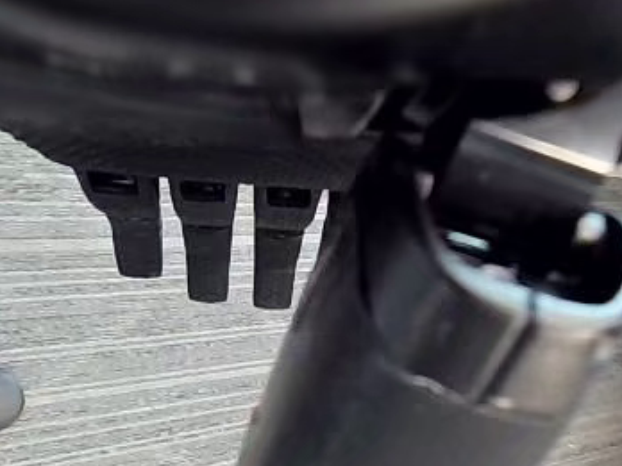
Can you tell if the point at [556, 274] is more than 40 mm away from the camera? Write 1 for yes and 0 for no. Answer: 1
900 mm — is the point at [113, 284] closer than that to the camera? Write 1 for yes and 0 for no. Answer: 1
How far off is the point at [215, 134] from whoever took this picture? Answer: 65 mm
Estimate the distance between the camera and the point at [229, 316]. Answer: 674 mm
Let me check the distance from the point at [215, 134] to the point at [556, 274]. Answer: 42 mm
